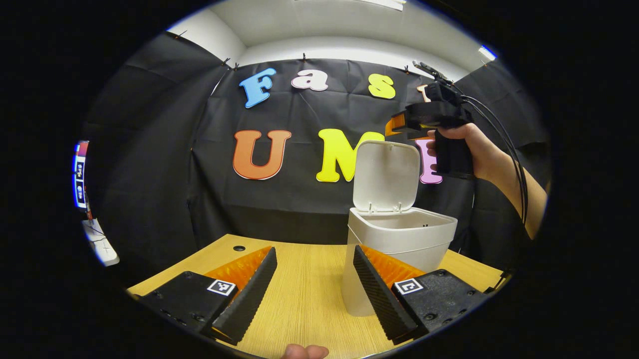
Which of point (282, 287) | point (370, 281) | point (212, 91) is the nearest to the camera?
point (370, 281)

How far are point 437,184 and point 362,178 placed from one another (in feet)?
2.187

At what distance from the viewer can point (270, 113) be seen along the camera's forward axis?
737 mm

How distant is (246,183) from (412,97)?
1.147 metres

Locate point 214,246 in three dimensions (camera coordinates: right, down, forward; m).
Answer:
(-0.438, 0.303, 0.527)

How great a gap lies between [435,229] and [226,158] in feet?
2.803

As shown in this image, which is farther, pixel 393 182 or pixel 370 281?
pixel 393 182

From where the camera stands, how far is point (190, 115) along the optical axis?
0.575 m

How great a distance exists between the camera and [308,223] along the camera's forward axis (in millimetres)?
707

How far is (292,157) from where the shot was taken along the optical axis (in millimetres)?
736

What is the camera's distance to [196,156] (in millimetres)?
644

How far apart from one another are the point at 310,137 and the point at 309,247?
0.584 metres

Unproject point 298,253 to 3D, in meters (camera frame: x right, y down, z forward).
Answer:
(-0.078, 0.323, 0.593)

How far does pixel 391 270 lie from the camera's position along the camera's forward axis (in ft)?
0.302

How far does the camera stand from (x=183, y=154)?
584 mm

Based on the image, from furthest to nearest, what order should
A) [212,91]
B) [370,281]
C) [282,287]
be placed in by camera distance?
[212,91] > [282,287] > [370,281]

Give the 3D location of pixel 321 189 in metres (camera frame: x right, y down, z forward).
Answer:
(0.018, 0.030, 0.728)

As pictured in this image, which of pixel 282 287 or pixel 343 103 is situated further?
pixel 343 103

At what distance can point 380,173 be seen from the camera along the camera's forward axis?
36.9 centimetres

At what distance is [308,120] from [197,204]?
0.760 meters

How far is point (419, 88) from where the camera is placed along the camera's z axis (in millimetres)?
742

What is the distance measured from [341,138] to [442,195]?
0.674 metres

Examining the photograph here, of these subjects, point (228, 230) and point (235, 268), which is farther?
point (228, 230)
